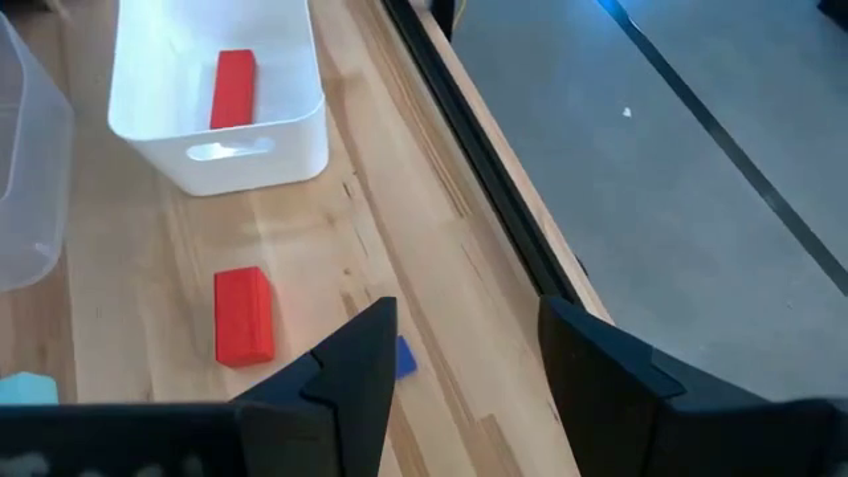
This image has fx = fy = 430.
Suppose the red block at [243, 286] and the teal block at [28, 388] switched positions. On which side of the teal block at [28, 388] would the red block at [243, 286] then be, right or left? Left
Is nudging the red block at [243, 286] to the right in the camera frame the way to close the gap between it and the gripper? Yes
